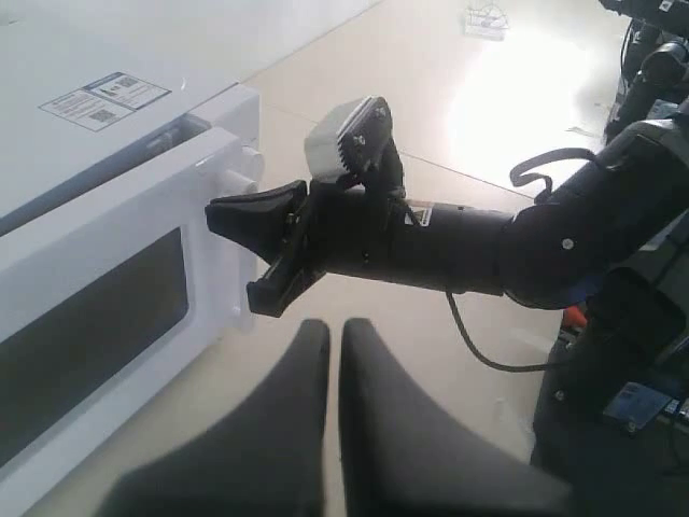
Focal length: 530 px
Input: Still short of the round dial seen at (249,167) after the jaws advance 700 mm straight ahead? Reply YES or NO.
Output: NO.
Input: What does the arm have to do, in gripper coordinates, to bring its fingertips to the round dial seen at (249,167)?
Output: Shift 9.2 cm left, 4.7 cm down and 40.3 cm forward.
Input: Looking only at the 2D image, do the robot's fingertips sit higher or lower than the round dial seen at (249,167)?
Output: In the 2D image, the robot's fingertips appear lower than the round dial seen at (249,167).
